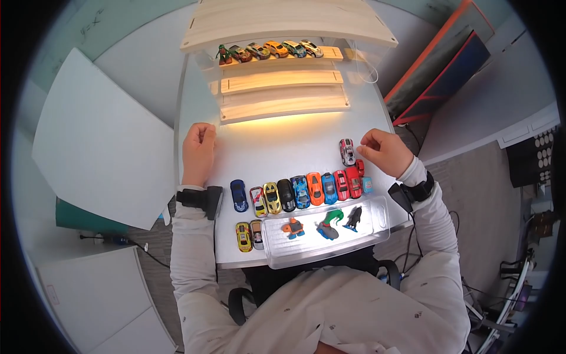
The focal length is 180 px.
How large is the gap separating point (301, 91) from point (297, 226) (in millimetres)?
320

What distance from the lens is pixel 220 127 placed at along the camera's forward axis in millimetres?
405

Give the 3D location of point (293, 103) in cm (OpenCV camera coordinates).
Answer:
(1.0, -16.8, 41.5)

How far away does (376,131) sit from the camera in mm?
333

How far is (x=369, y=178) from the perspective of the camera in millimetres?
380

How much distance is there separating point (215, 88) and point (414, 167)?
451 mm

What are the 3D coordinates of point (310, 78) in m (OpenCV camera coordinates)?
(0.052, -0.222, 0.385)

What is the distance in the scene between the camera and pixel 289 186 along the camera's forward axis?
14.96 inches

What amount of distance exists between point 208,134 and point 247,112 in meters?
0.114

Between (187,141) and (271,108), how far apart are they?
0.206m

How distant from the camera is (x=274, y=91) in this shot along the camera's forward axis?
0.410 m

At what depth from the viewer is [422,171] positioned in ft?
0.884

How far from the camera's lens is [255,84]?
1.222 feet

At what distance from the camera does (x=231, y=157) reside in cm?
40.1

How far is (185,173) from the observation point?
0.328 meters

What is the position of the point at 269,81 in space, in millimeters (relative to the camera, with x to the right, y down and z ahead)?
(-44, -209, 377)

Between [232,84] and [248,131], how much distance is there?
121 millimetres

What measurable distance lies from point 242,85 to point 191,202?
27.5cm
